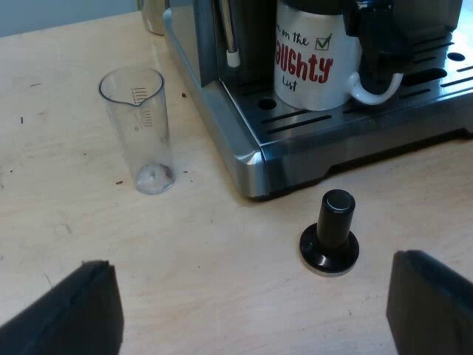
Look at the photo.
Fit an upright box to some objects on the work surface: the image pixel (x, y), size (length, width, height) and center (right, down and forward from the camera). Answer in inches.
black coffee tamper: [329, 246], [1.9, 1.4, 2.7], [3.0, 1.8, 14.0] in

